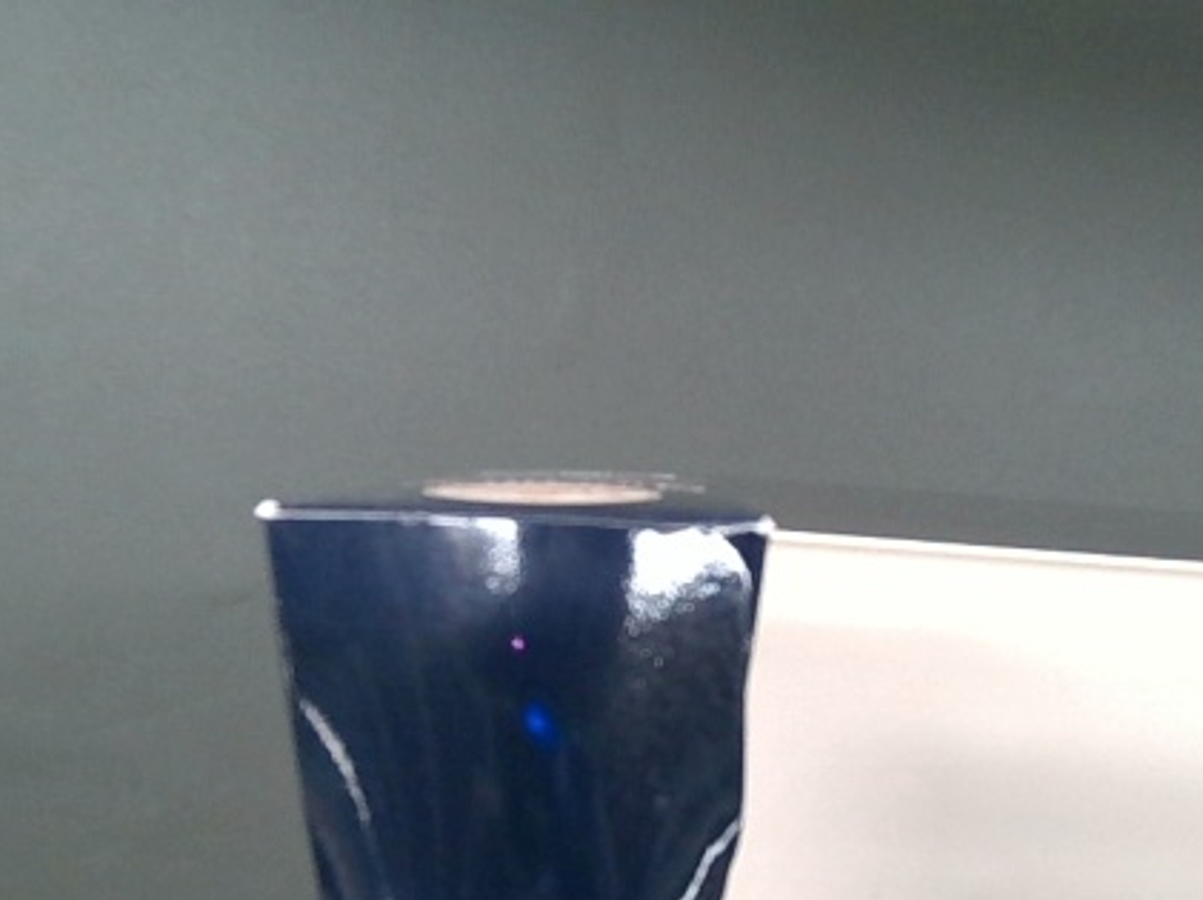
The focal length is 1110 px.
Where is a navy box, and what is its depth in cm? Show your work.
Pixel: (512, 881)
Edge pixels: (318, 876), (723, 886)
Size in the image = √((723 − 318)² + (886 − 876)²) = 405 px
True size ≈ 3.9 cm
Depth = focal length × true size / size in the image = 1110 × 3.9 / 405 = 10.7 cm
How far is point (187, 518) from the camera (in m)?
0.41
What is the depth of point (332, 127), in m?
0.39
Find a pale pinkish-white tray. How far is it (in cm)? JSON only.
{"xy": [1084, 852], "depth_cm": 44.0}
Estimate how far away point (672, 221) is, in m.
0.41
